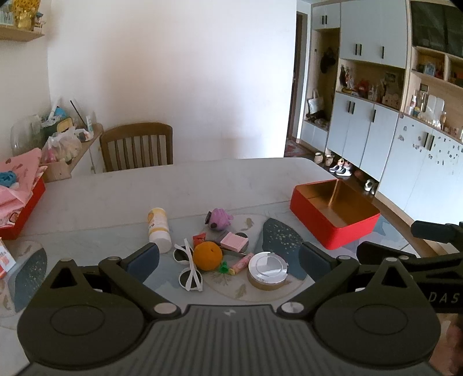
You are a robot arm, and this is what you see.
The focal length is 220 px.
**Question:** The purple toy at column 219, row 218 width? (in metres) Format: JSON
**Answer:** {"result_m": 0.052}

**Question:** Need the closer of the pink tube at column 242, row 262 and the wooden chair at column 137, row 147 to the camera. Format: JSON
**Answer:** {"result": "pink tube"}

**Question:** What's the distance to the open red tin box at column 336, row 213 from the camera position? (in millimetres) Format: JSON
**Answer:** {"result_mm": 577}

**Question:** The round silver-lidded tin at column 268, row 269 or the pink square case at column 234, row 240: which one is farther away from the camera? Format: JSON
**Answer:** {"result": "pink square case"}

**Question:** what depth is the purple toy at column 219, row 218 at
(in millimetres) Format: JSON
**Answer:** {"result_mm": 457}

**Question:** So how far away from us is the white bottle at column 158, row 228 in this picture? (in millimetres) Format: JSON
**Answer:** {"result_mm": 415}

